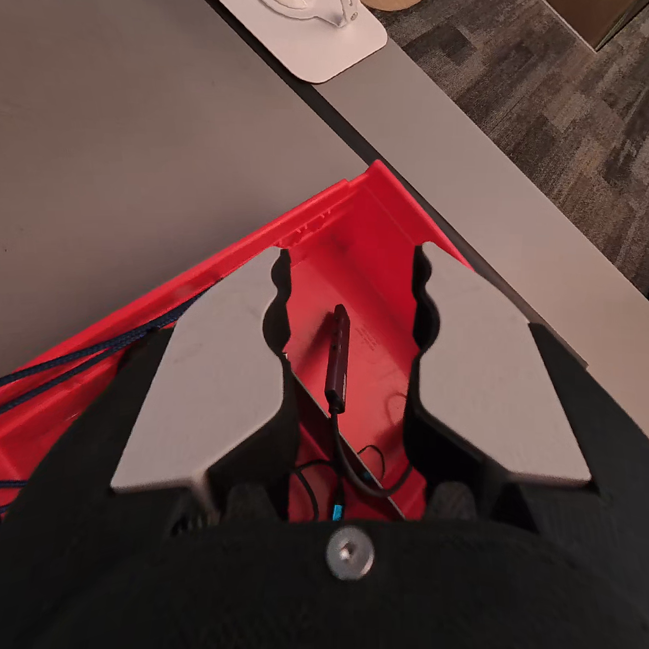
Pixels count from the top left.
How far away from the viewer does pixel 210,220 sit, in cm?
34 centimeters
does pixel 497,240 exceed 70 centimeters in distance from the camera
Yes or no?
No
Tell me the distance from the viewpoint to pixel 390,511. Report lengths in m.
0.27 meters
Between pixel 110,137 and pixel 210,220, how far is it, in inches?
4 inches
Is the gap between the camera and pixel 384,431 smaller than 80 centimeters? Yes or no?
Yes
